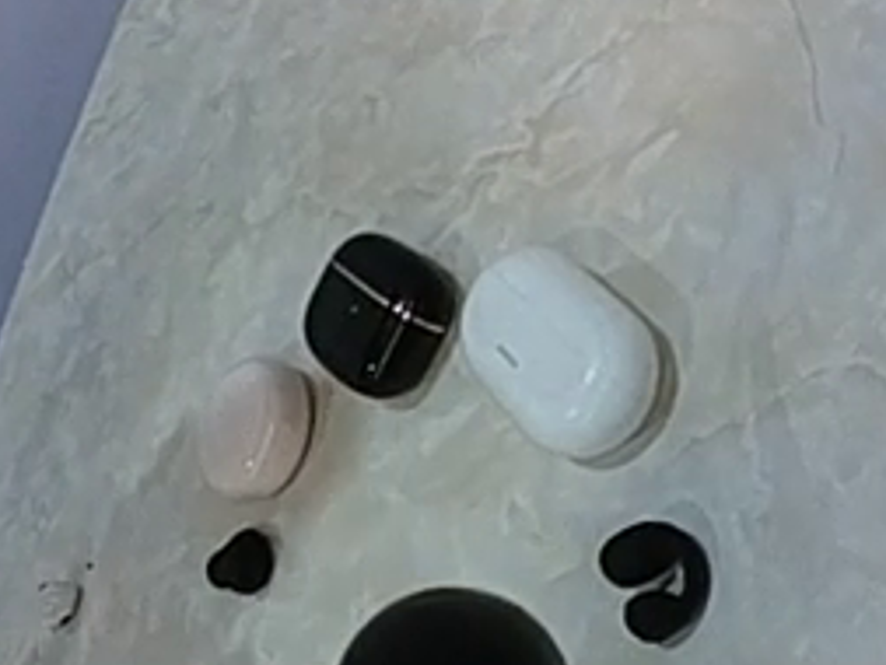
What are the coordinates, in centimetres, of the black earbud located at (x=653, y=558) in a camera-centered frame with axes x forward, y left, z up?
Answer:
(26.6, -5.1, -4.1)
